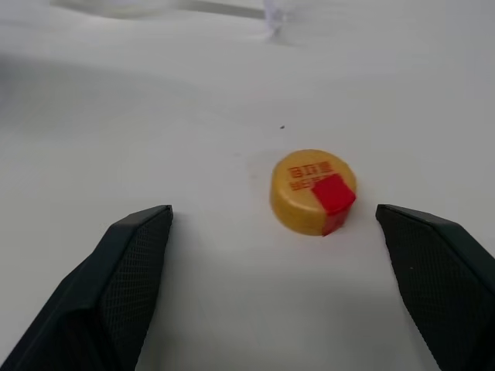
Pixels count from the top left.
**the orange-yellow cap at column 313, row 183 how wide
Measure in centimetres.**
2.6 centimetres

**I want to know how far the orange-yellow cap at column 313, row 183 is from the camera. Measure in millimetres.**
97 millimetres

